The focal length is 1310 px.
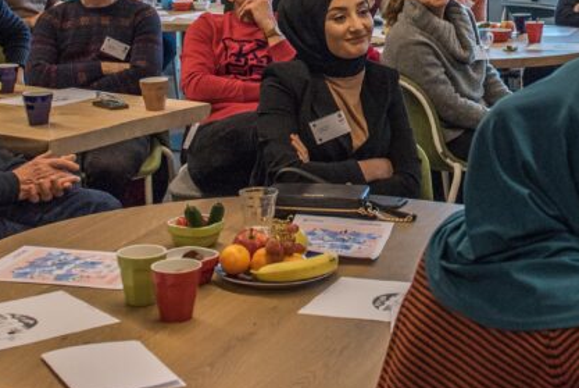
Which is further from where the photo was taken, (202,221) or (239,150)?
(239,150)

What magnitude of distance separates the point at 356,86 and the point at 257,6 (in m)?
1.29

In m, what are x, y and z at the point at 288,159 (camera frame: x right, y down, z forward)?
(0.00, -0.09, 3.40)

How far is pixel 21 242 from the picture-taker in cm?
271

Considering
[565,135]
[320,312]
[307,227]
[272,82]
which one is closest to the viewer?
[565,135]

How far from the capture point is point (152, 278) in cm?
229

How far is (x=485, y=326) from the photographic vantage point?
4.96 ft

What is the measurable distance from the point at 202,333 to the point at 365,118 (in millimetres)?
1528

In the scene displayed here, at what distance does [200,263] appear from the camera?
2317 mm

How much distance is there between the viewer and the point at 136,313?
7.46ft

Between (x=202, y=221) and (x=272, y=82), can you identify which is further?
(x=272, y=82)

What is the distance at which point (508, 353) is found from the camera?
1493mm

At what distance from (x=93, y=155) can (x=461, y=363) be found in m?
3.34

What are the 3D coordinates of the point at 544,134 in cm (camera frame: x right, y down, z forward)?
(29, -7, 148)

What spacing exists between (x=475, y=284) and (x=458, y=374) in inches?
4.3

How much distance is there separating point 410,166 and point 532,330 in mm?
2078

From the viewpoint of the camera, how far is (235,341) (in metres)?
2.12

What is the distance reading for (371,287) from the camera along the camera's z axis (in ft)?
7.74

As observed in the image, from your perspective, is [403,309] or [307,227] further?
[307,227]

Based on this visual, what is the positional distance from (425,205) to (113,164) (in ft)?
6.58

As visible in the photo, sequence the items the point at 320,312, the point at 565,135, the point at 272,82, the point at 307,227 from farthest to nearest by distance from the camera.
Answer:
the point at 272,82, the point at 307,227, the point at 320,312, the point at 565,135

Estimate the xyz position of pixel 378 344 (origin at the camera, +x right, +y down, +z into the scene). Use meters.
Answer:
(0.14, 0.24, 2.09)

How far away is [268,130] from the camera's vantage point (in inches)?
138
